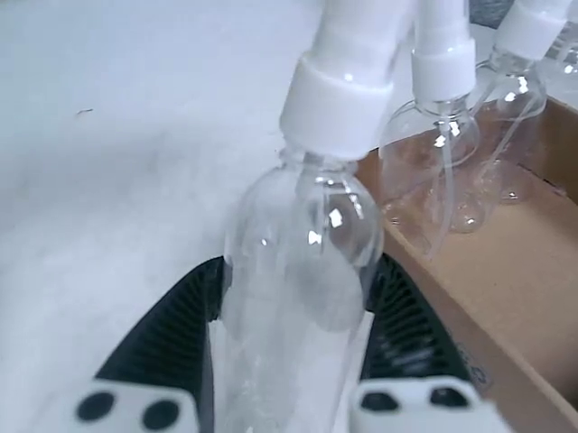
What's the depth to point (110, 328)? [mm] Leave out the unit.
210
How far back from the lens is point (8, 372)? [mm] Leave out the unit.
193
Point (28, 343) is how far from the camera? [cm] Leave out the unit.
20.4
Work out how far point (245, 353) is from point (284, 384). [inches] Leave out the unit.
0.7
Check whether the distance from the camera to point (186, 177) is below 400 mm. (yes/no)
Yes.
